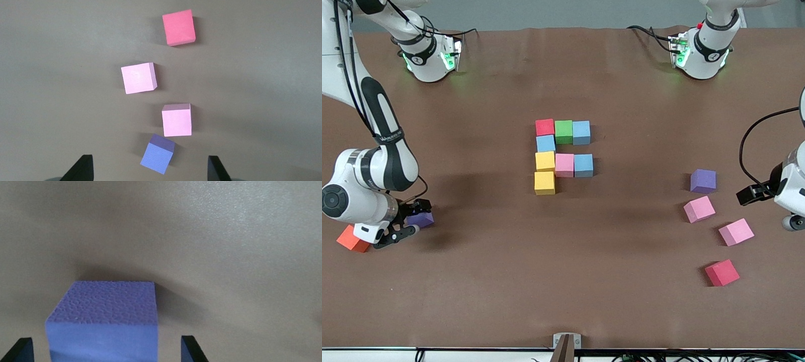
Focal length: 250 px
(1) How much space is there between your fingertips and the purple block near [103, 342]? In mm, please. Format: JSON
Solution: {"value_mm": 32}
